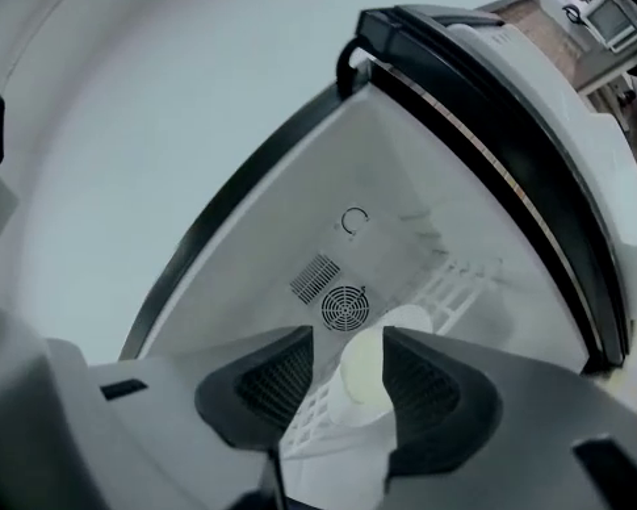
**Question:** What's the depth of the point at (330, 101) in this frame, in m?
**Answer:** 0.12

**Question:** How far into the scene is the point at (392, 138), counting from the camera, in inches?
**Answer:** 5

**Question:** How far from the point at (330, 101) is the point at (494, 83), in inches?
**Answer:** 4

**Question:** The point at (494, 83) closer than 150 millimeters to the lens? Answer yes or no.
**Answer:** Yes.

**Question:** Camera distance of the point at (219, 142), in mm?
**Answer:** 438

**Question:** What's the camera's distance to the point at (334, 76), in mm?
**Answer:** 398

